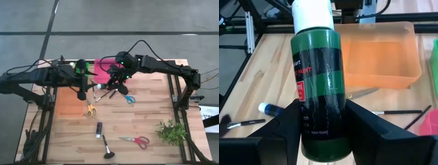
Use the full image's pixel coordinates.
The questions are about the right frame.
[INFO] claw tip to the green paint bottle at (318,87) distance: 29 millimetres
